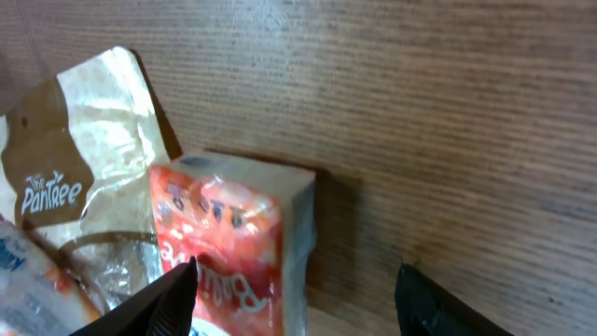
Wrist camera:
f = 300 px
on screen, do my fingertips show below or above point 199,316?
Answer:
above
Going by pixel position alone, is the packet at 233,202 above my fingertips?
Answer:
yes
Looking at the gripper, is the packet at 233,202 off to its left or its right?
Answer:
left
